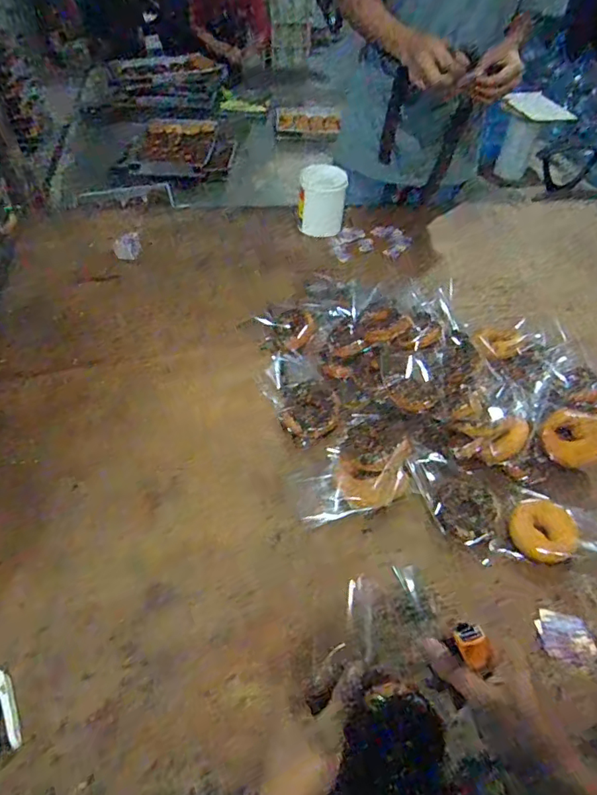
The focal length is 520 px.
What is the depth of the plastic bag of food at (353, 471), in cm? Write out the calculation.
Edge pixels: (292, 485), (413, 452)
Actual size: about 18.3 cm
Apparent size = sqrt((413 - 292)^2 + (485 - 452)^2) = 125 px
Distance from the camera = focal length * actual size / apparent size = 520 * 18.3 / 125 = 76.1 cm
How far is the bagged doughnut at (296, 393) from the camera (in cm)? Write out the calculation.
Edge pixels: (278, 353), (324, 437)
Actual size: about 16.5 cm
Apparent size = sqrt((324 - 278)^2 + (437 - 353)^2) = 96 px
Distance from the camera = focal length * actual size / apparent size = 520 * 16.5 / 96 = 89.4 cm
